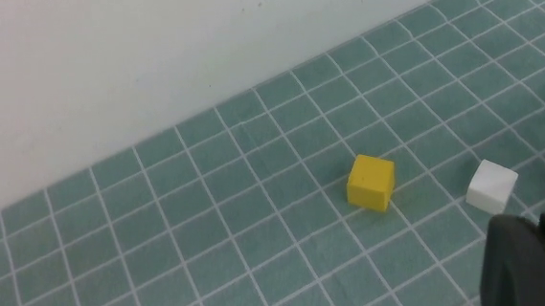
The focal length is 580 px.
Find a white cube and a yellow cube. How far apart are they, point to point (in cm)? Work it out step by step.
White cube: at (492, 182), depth ≈ 51.5 cm
Yellow cube: at (371, 177), depth ≈ 52.6 cm
Difference across the image ≈ 10.6 cm
Depth difference = 52.6 − 51.5 = 1.1 cm
Distance = √(difference across the image² + depth difference²) = √(10.6² + 1.1²) = 10.7 cm
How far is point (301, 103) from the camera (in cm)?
64.6
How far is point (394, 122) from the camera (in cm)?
61.0
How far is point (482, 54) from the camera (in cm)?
65.7
